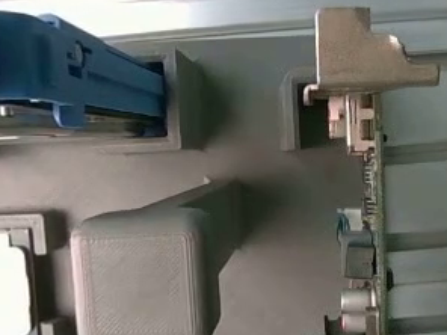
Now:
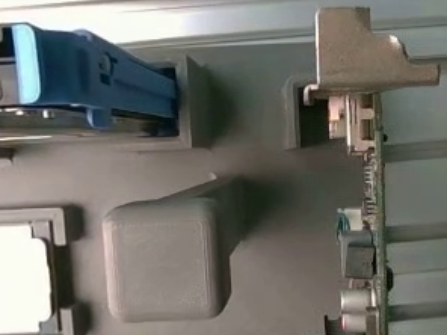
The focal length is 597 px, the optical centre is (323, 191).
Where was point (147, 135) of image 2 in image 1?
[132, 135]
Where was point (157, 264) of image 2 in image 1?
[133, 286]
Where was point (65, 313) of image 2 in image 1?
[46, 327]
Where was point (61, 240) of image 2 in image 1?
[41, 249]
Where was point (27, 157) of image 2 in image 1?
[6, 159]
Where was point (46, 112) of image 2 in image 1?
[2, 109]
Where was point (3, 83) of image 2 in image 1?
out of view
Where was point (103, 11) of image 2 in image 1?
[87, 2]
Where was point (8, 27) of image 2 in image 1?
out of view
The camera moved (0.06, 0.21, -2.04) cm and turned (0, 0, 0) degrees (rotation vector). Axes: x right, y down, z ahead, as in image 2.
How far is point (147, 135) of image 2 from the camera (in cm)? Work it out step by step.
Match in image 1: (132, 135)
Lens distortion: small
With the camera's turn undone = (132, 135) rotated by (0, 0, 0) degrees = (132, 135)
Parallax in x = 132 − 147 = -15 px
Pixels from centre = 132 − 323 = -191 px
Depth = (focal length × move right − pixels from centre × move ahead) / parallax = (597 × 0.06 − (-191) × (-2.04)) / (-15) = (35.82 − 389.64) / (-15) = -353.82 / (-15) = 23.6 cm
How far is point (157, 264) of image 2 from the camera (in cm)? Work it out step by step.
Match in image 1: (133, 286)
Lens distortion: small
With the camera's turn undone = (133, 286) rotated by (0, 0, 0) degrees = (133, 286)
Parallax in x = 133 − 157 = -24 px
Pixels from centre = 133 − 323 = -190 px
Depth = (focal length × move right − pixels from centre × move ahead) / parallax = (597 × 0.06 − (-190) × (-2.04)) / (-24) = (35.82 − 387.6) / (-24) = -351.78 / (-24) = 14.7 cm
